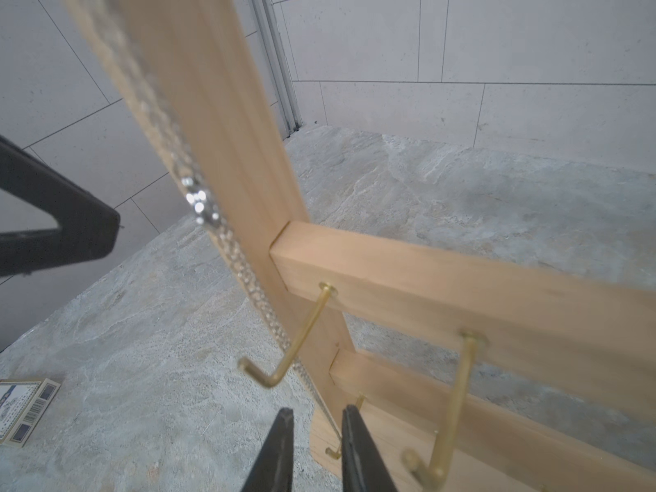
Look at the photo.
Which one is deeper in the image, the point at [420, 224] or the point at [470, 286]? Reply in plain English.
Of the point at [470, 286] and the point at [420, 224], the one sitting further away is the point at [420, 224].
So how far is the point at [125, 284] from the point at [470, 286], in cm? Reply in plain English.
Going straight from the point at [125, 284] to the point at [470, 286] covers 48.0 cm.
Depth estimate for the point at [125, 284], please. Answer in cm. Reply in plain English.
In this image, the depth of the point at [125, 284] is roughly 40.3 cm.
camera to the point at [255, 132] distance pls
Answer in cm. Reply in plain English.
The distance between the lens and the point at [255, 132] is 7.8 cm.
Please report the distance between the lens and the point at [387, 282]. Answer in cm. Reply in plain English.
The depth of the point at [387, 282] is 7.4 cm.
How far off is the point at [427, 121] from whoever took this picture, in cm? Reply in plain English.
The point at [427, 121] appears at a camera distance of 47.1 cm.
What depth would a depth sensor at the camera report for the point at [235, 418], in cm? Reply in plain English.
Relative to the camera, the point at [235, 418] sits at a depth of 23.7 cm.
